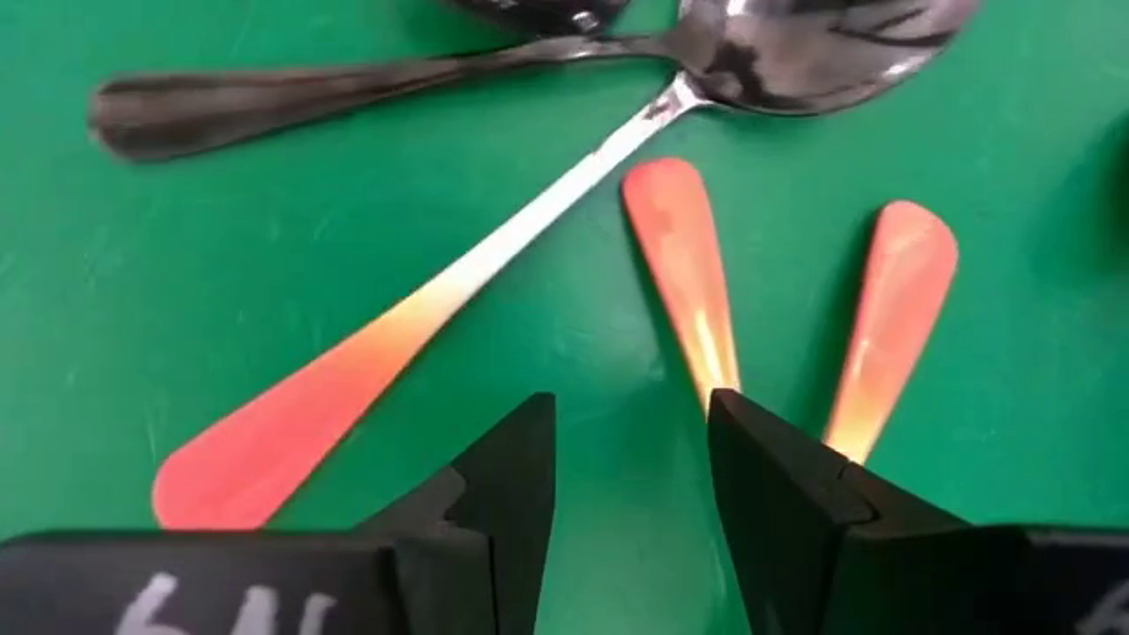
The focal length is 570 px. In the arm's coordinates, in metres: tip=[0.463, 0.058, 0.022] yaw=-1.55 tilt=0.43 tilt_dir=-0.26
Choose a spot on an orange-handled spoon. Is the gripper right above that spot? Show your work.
Orange-handled spoon: at (685, 302)
Where the gripper would land: (608, 409)
Gap right in the image ~ 0.015 m
Gap up in the image ~ 0.024 m
Image right, in the arm's axes = (cos(yaw), sin(yaw)) = (cos(-1.55), sin(-1.55)) = (0.021, -1.000)
Image up, in the arm's axes = (-sin(yaw), cos(yaw)) = (1.000, 0.021)
Move = gap right * image right + gap up * image up = 0.015 * (0.021, -1.000) + 0.024 * (1.000, 0.021) = (0.024, -0.014) m
Target = tip + move = (0.463, 0.058) + (0.024, -0.014) = (0.487, 0.044) m
Length of the move = sqrt(0.024**2 + (-0.014)**2) = 0.028 m
Lined up (within 0.02 m)? 0.028 >= 0.02, so no
